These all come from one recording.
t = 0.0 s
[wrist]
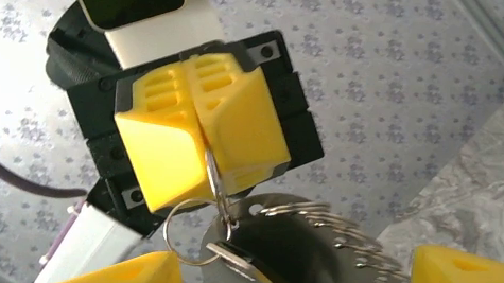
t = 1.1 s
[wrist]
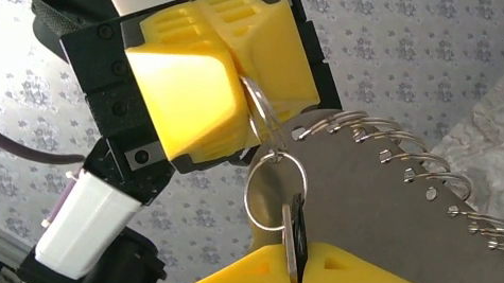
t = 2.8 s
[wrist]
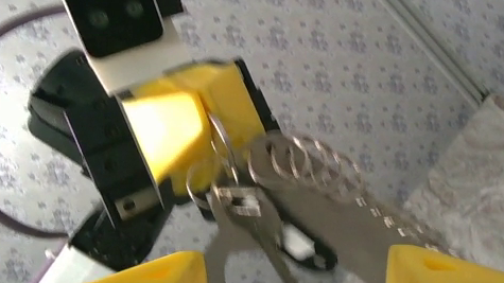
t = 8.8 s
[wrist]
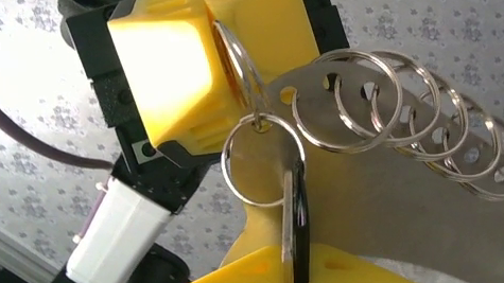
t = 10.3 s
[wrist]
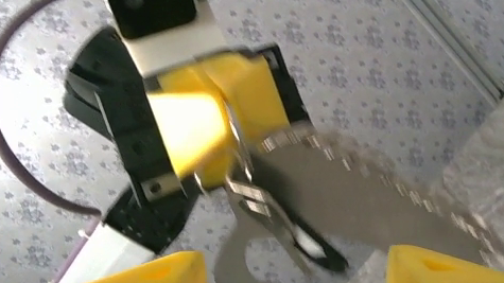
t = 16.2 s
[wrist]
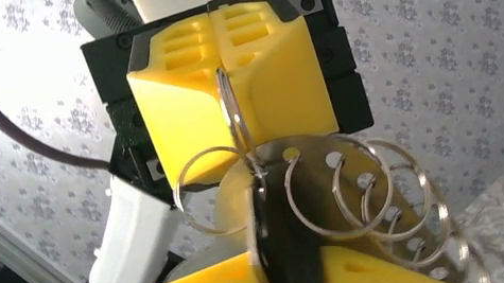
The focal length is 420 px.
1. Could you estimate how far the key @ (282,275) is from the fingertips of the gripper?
1 centimeter
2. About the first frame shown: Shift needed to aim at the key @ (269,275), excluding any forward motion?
Left: 1 centimeter, then down: 2 centimeters
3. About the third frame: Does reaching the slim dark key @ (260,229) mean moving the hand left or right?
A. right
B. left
B
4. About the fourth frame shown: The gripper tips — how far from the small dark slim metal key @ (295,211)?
2 centimeters
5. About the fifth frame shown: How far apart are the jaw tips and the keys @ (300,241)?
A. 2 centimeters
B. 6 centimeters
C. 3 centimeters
B
